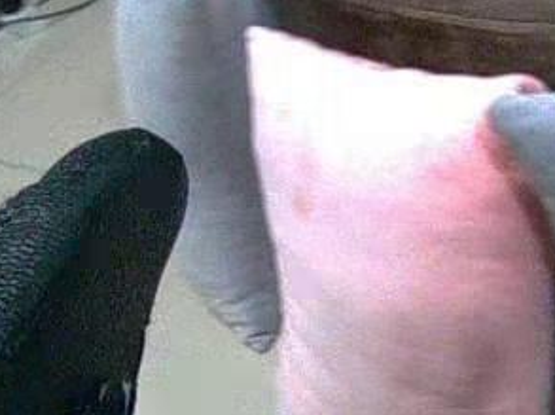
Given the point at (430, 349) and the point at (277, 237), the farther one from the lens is the point at (277, 237).
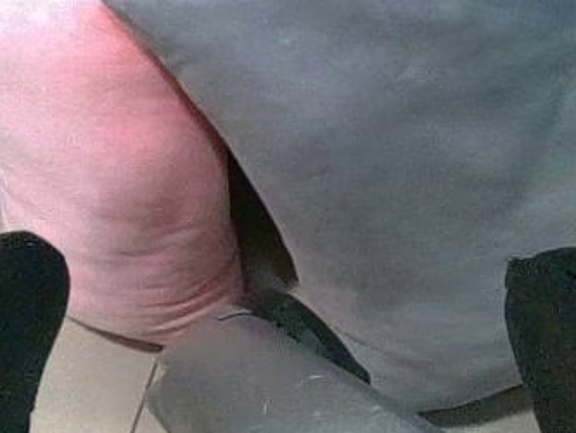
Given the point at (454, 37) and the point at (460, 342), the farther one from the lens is the point at (460, 342).
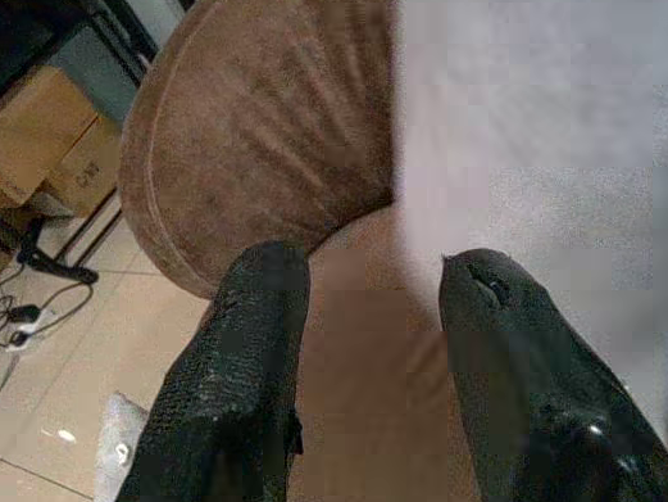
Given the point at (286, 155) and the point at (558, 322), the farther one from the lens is the point at (286, 155).
